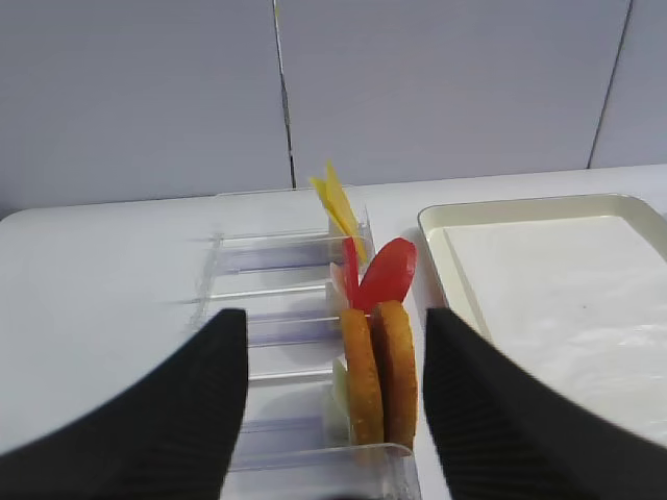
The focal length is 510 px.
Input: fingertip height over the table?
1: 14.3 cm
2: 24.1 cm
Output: 2
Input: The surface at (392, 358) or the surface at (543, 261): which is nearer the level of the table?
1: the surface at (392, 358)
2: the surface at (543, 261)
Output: 2
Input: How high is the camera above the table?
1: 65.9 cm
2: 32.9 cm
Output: 2
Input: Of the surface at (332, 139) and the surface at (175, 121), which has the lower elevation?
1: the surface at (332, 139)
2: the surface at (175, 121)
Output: 1
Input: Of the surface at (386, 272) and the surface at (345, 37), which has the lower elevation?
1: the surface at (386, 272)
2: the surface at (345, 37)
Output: 1
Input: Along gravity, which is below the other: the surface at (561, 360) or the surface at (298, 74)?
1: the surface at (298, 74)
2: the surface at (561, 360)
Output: 2
